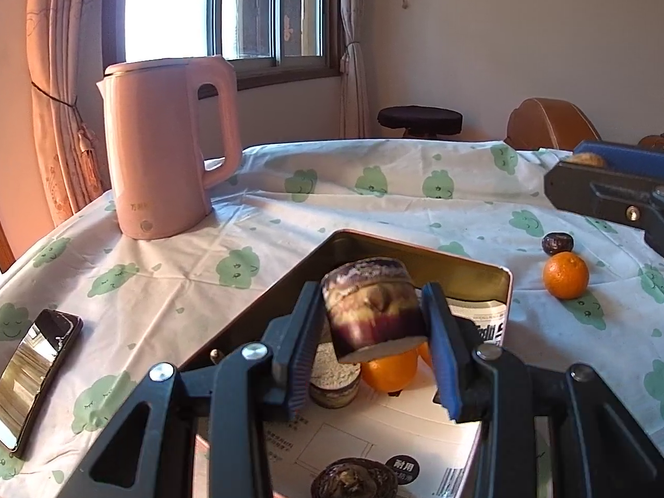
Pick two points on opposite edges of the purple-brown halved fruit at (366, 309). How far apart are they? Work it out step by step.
Actual span ≈ 3.0 cm
Opposite edges: (328, 319), (418, 297)
Span in pixels = √((418 - 328)² + (319 - 297)²) = 93 px
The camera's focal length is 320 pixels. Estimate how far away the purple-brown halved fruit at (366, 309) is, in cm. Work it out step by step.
Depth = focal length · actual span / span in pixels = 320 · 3.0 / 93 = 10.3 cm
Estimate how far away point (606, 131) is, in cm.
204.0
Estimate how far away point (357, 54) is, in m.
2.193
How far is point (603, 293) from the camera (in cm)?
24.7
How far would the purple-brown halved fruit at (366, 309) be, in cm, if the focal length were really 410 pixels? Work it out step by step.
Depth = focal length · actual span / span in pixels = 410 · 3.0 / 93 = 13.2 cm
